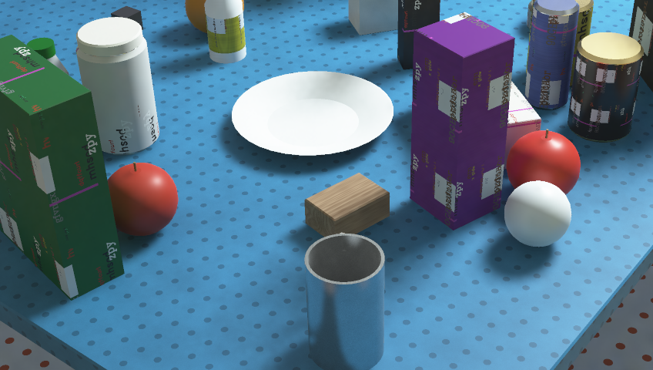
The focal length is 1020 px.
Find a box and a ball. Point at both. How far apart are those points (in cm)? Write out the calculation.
Box: pixel (460, 118), depth ≈ 99.1 cm
Ball: pixel (537, 213), depth ≈ 100.2 cm
Gap across the image ≈ 12.1 cm
Depth gap = 100.2 − 99.1 = 1.1 cm
Straight-line distance = √(gap across the image² + depth gap²) = √(12.1² + 1.1²) = 12.1 cm
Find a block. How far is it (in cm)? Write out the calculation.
Position in the image: (347, 206)
Opposite edges: (310, 226), (384, 189)
Size in the image = √((384 − 310)² + (226 − 189)²) = 83 px
Physical size ≈ 8.6 cm
Depth = focal length × physical size / size in the image = 1020 × 8.6 / 83 = 105.7 cm
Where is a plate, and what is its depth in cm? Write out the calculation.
Position in the image: (313, 112)
Opposite edges: (232, 112), (393, 112)
Size in the image = 393 − 232 = 161 px
Physical size ≈ 19.5 cm
Depth = focal length × physical size / size in the image = 1020 × 19.5 / 161 = 123.5 cm
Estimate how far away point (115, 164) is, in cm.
119.0
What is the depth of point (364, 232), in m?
1.07
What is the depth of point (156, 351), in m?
0.94
